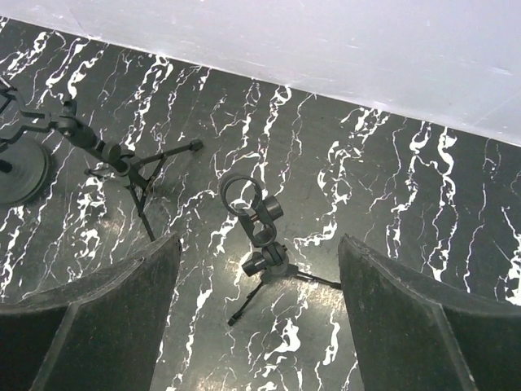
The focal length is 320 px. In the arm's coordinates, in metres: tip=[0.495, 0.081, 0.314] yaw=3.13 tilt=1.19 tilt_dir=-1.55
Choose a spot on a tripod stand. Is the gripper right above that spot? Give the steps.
Tripod stand: at (272, 260)
Where the gripper would land: (267, 266)
Offset right in the image ≈ 0.003 m
Offset up in the image ≈ 0.005 m
Image right, in the arm's axes = (cos(yaw), sin(yaw)) = (cos(3.13), sin(3.13)) = (-1.000, 0.012)
Image up, in the arm's axes = (-sin(yaw), cos(yaw)) = (-0.012, -1.000)
Move = offset right × image right + offset up × image up = 0.003 × (-1.000, 0.012) + 0.005 × (-0.012, -1.000) = (-0.003, -0.005) m
Goal = tip + move = (0.495, 0.081) + (-0.003, -0.005) = (0.492, 0.076) m
Distance to move = √((-0.003)² + (-0.005)²) = 0.006 m
Lined up (within 0.02 m)? 0.006 < 0.02, so yes
